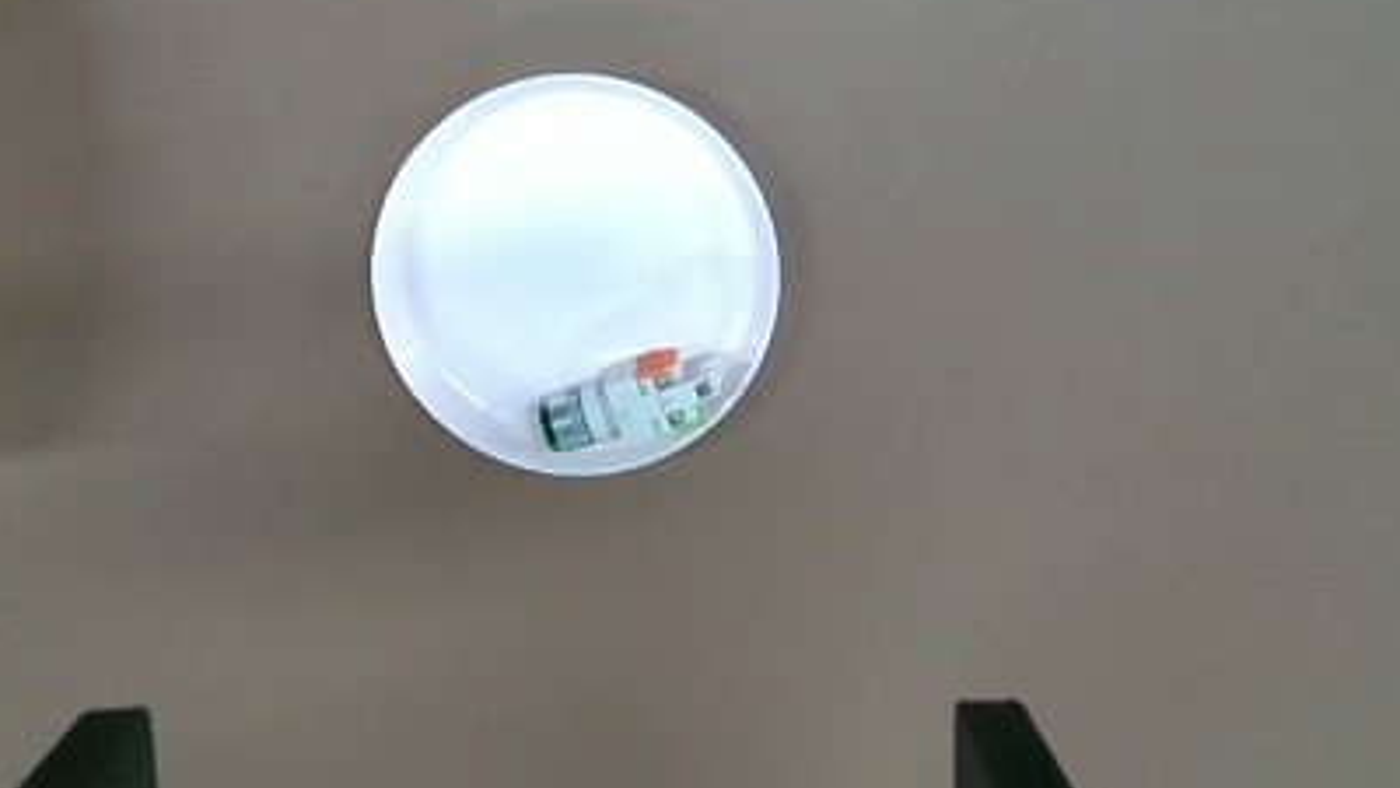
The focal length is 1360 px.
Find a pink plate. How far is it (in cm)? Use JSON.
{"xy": [575, 246], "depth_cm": 61.9}
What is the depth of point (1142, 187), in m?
0.613
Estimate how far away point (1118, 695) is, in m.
0.652
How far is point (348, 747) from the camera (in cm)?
67.0
